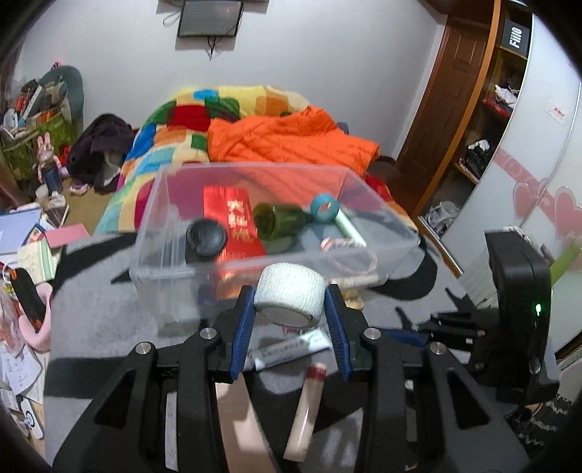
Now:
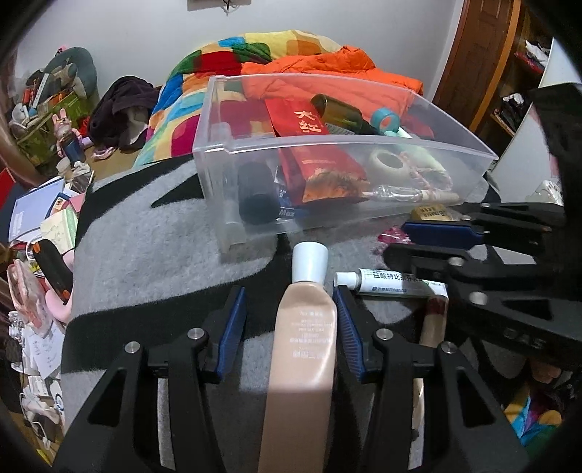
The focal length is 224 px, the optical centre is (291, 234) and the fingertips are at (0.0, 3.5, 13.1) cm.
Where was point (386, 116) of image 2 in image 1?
[325, 201]
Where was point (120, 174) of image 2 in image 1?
[89, 239]
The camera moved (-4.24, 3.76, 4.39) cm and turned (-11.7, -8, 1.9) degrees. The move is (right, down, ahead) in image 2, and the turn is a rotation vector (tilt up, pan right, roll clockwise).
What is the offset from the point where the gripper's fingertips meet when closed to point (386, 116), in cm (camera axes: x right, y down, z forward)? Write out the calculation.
Match in image 1: (325, 201)
Lens distortion: too large to triangulate
Depth by eye ≈ 24.0 cm
Right of the camera ≈ 12.2 cm
Down from the camera ≈ -15.3 cm
From the fingertips = (right, down, depth) - fingertips = (12.2, -15.3, 24.0) - (0.0, 3.5, 13.1) = (12.2, -18.8, 10.9) cm
Between the fingers? no
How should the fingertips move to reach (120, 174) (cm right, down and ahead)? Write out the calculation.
Match in image 1: (89, 239)
Lens distortion: too large to triangulate
Depth by eye ≈ 18.2 cm
Right of the camera ≈ -18.3 cm
Down from the camera ≈ -6.5 cm
From the fingertips = (right, down, depth) - fingertips = (-18.3, -6.5, 18.2) - (0.0, 3.5, 13.1) = (-18.3, -10.0, 5.1) cm
Between the fingers? no
